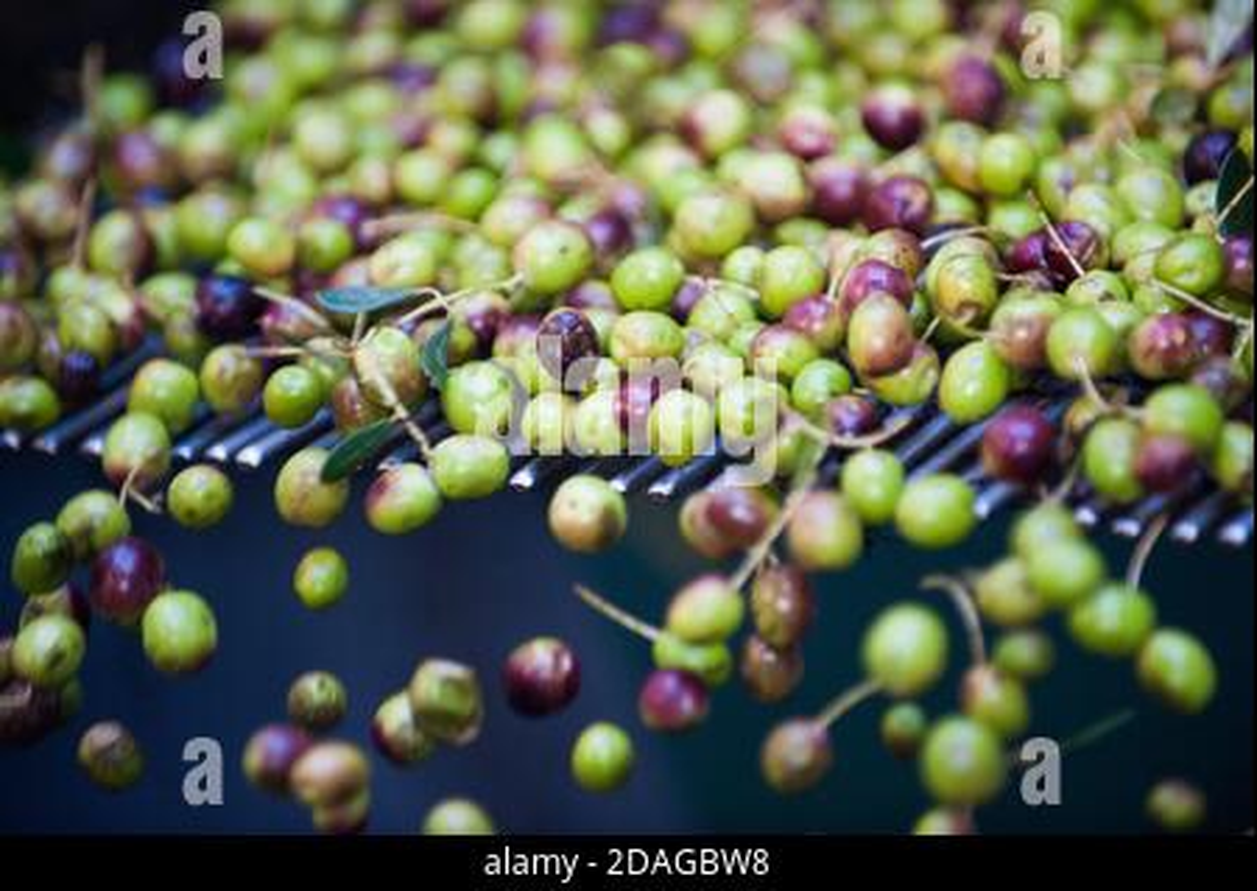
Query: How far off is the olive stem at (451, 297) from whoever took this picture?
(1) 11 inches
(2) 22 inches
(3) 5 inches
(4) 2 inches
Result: (2) 22 inches
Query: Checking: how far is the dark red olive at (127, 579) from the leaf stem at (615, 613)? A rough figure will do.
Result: 4 inches
